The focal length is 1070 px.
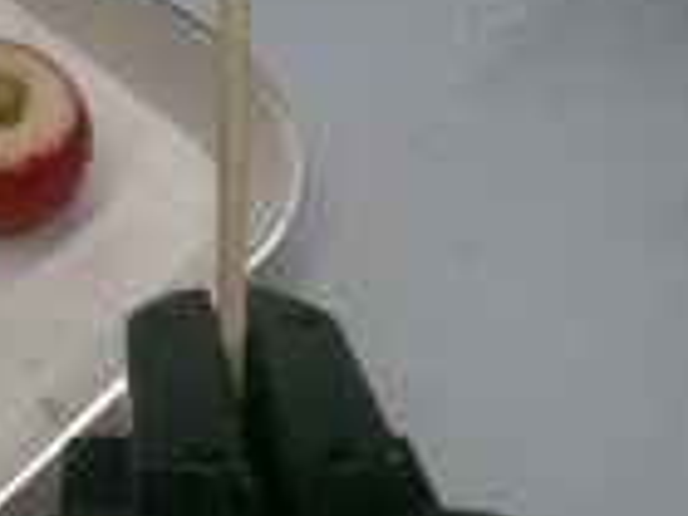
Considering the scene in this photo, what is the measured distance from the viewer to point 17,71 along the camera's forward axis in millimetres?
166

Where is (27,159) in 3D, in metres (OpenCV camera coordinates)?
(-0.048, -0.015, 0.158)

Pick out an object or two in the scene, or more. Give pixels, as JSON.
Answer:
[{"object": "thin wooden skewer", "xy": [233, 27]}]

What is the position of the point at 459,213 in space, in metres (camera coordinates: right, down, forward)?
(0.019, -0.008, 0.201)

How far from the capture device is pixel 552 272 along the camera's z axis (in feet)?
0.652

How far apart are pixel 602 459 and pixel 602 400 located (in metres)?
0.011

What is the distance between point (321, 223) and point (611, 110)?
0.219 ft

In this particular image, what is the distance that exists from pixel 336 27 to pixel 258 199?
0.056 metres

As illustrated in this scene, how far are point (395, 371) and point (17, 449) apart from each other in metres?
0.063

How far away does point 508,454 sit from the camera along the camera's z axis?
0.176m

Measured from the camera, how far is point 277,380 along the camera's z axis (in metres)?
0.086

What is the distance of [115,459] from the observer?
0.276 ft

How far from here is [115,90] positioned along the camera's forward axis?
19.4 centimetres

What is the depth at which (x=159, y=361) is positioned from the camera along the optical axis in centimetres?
9.0

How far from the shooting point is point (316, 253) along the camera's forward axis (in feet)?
0.619
